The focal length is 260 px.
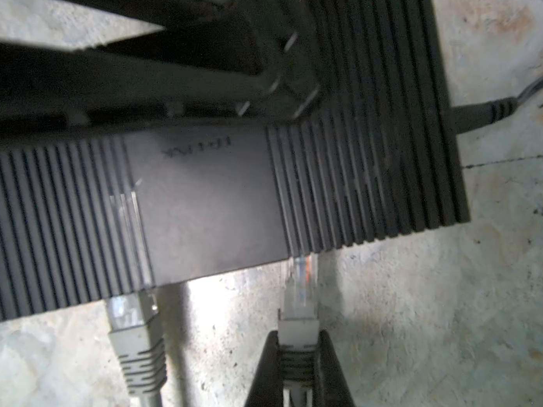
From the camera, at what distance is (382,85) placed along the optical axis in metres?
0.068

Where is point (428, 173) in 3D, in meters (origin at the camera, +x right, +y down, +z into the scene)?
(0.043, -0.008, 0.067)

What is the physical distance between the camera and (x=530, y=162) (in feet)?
0.288

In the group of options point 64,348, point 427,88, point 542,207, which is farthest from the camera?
point 64,348

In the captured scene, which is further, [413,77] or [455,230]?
[455,230]

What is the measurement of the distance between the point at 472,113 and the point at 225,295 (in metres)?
0.107

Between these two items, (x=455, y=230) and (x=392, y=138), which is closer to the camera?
(x=392, y=138)

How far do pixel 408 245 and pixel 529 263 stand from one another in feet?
0.151

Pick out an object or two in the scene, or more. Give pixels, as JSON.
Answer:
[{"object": "plug", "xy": [299, 288]}]

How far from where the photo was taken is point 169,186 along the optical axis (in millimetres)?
80

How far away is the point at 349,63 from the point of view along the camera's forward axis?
6.9 cm

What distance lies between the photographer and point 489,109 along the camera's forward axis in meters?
0.083

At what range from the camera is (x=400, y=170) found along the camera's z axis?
0.226ft

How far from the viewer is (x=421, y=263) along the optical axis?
0.094 meters

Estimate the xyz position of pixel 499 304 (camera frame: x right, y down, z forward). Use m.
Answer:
(0.086, 0.036, 0.092)

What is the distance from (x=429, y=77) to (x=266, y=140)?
0.048 m

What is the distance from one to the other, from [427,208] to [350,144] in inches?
1.05

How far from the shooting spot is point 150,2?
7.5 centimetres
